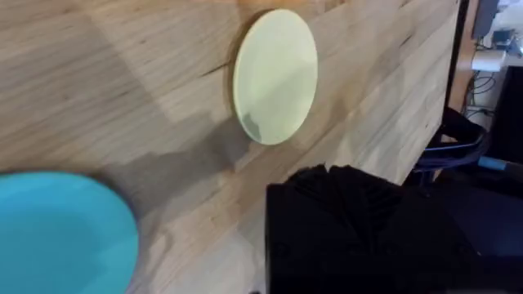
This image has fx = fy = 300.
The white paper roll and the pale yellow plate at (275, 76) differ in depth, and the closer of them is the pale yellow plate.
